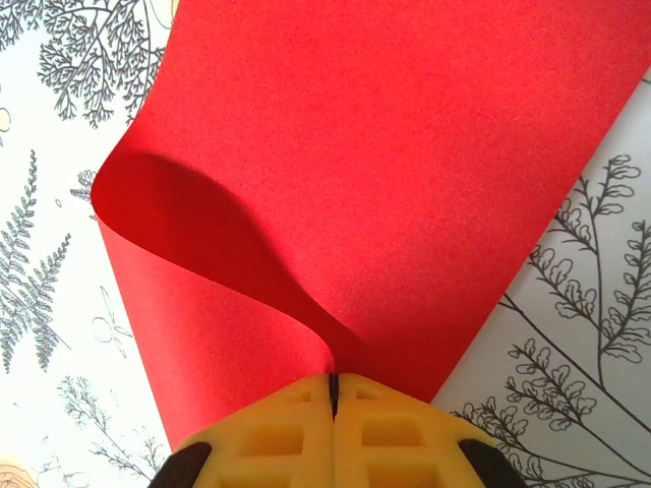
Prompt: Which is more close to camera, the red sheet located at (387, 153) or the spot at pixel (27, 102)?
a. the red sheet located at (387, 153)
b. the spot at pixel (27, 102)
Response: a

Prompt: How far back from the lens is the spot at pixel (372, 253)?
a. 4.0cm
b. 1.9cm
c. 8.7cm
Response: c

Prompt: How far into the scene is the spot at pixel (513, 133), counting from the camera?
a. 11.5cm
b. 4.8cm
c. 7.4cm
Response: c

Prompt: Which one's nearer, the spot at pixel (71, 295) or the spot at pixel (345, 171)?
a. the spot at pixel (345, 171)
b. the spot at pixel (71, 295)
Response: a

Prompt: How long would a straight line from the spot at pixel (345, 171) to the red sheet located at (387, 153) be?
a. 2.0cm
b. 1.0cm
Response: b

